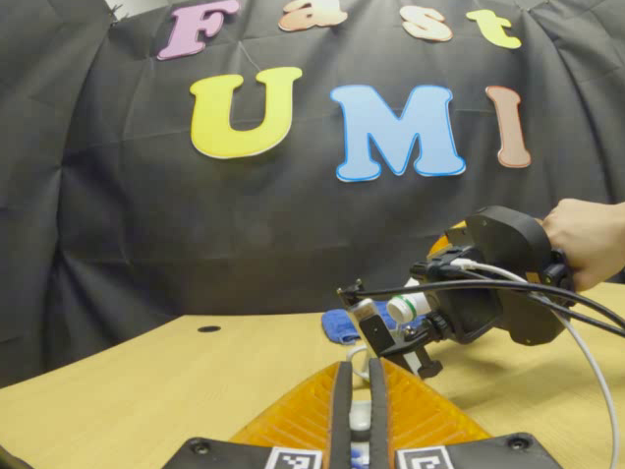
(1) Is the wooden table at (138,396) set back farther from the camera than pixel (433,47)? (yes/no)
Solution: no
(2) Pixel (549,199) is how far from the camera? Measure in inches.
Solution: Relative to the camera, pixel (549,199) sits at a depth of 32 in.
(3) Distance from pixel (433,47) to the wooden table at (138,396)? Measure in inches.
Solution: The wooden table at (138,396) and pixel (433,47) are 50 in apart.
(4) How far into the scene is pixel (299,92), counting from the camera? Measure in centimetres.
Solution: Pixel (299,92) lies at roughly 83 cm from the camera.
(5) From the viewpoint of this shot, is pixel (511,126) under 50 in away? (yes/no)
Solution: yes
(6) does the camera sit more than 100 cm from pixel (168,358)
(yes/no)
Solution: no
